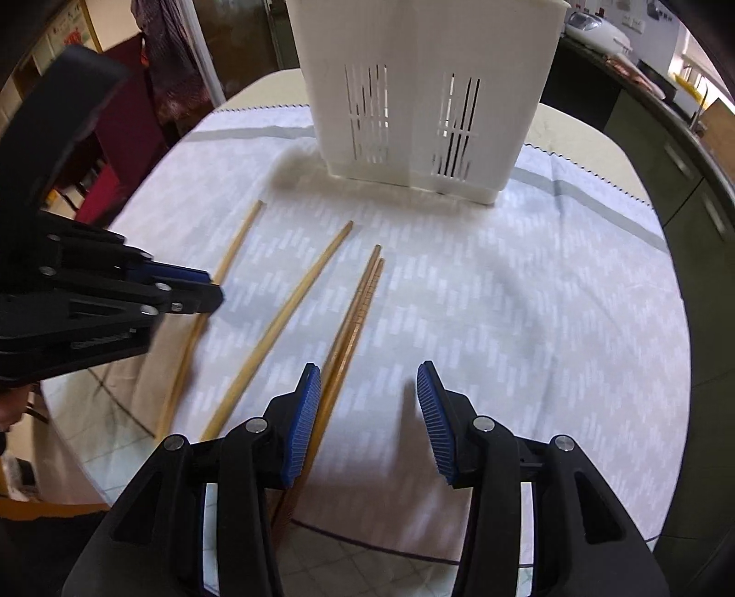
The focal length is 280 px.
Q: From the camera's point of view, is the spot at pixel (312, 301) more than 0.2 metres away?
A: No
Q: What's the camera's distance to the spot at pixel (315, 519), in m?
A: 0.112 metres
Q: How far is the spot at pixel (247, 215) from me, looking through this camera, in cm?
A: 19.3 centimetres
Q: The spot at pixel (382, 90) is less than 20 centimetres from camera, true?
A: Yes
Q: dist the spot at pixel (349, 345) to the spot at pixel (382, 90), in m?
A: 0.143 metres
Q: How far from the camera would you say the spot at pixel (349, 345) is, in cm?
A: 14.9 centimetres
